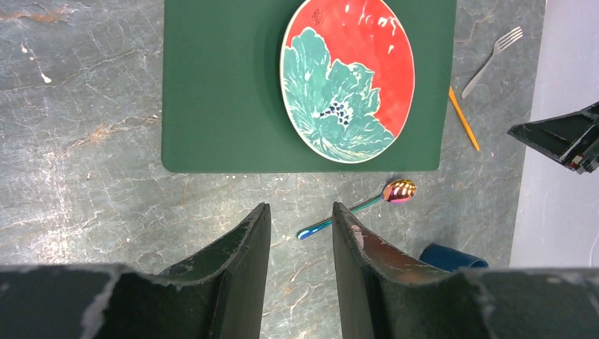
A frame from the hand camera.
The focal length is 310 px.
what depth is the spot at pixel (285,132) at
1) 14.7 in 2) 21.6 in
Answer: 1
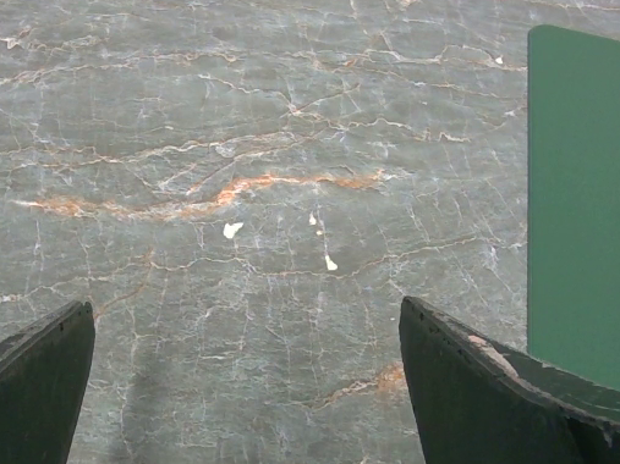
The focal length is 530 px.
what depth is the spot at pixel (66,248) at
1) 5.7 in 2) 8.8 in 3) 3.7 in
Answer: 2
